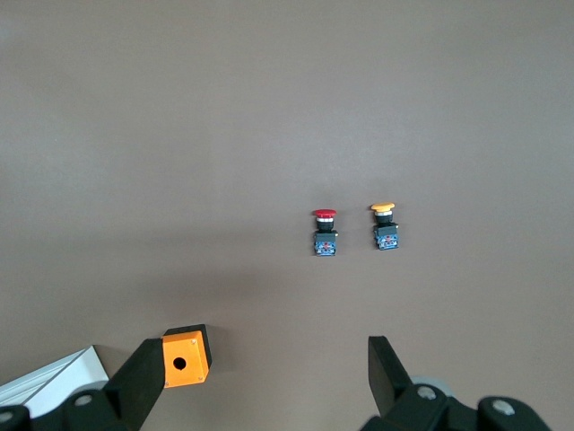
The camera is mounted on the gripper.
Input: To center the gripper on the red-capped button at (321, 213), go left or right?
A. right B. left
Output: A.
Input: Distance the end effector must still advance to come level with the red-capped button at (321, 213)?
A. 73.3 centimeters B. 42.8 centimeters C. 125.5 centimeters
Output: B.
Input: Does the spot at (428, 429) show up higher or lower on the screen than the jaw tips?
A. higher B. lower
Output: B.
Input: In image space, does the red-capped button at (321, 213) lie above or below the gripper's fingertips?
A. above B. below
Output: A.
